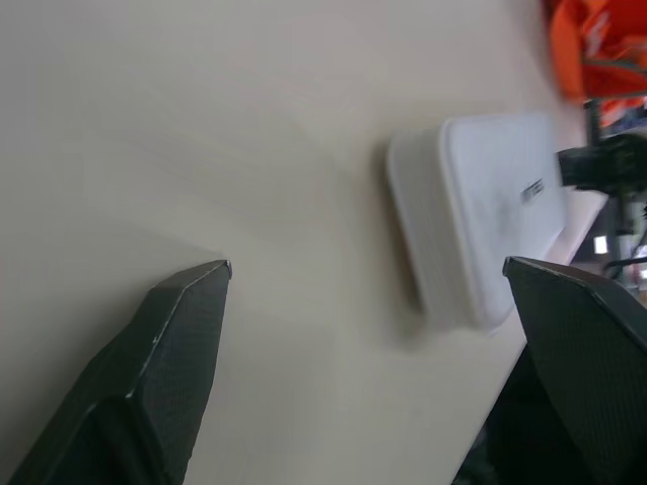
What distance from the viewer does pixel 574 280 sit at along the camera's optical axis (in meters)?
0.074

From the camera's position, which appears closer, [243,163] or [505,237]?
[243,163]

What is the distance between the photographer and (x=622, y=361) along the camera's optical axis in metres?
0.061

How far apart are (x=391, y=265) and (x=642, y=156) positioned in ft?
0.926

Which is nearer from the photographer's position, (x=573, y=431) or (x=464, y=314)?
(x=573, y=431)

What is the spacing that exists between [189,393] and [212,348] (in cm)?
1.4

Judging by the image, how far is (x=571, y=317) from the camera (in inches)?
2.91

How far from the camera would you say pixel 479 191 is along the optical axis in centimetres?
14.7

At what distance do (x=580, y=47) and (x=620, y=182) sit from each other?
0.572 ft

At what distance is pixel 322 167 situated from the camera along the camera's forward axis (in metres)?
0.131

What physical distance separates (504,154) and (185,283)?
0.488ft

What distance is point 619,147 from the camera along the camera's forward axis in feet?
1.042

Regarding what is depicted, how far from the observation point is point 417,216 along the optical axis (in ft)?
0.473

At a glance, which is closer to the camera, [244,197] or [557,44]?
[244,197]

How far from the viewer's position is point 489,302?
0.466 feet

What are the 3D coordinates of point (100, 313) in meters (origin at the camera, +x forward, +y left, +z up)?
(0.081, 0.046, -0.014)

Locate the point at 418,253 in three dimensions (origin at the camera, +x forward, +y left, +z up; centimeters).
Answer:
(14.8, -3.5, -0.4)
